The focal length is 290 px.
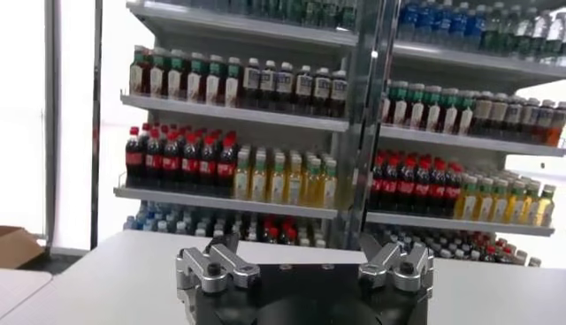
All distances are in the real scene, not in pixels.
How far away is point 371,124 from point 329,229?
55.3 cm

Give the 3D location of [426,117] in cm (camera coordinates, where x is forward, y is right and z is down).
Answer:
(122.6, 60.6, -21.1)

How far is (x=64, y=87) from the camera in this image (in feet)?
5.480

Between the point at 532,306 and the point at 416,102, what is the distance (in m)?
0.868

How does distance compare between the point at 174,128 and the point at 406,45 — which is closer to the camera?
the point at 406,45

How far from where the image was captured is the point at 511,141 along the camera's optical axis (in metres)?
1.258

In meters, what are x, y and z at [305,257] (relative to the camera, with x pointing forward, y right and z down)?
(0.614, 0.047, 0.190)

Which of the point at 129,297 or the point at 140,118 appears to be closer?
the point at 129,297

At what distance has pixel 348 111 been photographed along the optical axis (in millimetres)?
1172

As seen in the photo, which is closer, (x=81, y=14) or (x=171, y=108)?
(x=171, y=108)

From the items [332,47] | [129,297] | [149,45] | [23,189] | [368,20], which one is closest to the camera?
[129,297]

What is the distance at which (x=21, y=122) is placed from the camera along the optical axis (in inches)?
66.67

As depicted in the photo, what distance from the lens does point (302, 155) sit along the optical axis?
129.1 cm

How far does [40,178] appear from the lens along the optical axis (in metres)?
1.751

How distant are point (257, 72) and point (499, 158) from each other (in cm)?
139.8

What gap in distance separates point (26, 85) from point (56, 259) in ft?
3.467

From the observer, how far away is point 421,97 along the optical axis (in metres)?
1.208

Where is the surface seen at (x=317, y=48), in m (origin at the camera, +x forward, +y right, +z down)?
(1.260, 0.147, -0.515)

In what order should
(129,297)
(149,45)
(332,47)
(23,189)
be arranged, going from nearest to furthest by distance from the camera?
(129,297)
(332,47)
(149,45)
(23,189)

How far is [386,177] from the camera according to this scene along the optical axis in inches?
47.78

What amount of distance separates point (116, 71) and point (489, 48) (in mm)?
1831

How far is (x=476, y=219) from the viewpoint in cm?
126.5

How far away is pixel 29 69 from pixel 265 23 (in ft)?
4.871
